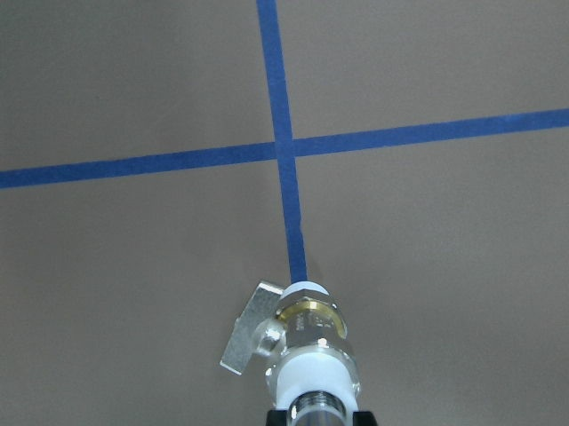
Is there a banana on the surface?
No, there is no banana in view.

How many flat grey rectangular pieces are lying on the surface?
There is one flat grey rectangular piece.

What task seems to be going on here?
Handling a shiny rounded metallic object

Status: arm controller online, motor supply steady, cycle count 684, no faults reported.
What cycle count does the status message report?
684 cycles

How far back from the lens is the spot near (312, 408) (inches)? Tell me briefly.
6.0 in or so.

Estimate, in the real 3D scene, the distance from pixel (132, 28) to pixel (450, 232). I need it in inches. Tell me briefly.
Just about 8.3 in.

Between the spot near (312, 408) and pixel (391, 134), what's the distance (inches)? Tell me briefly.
5.8 in

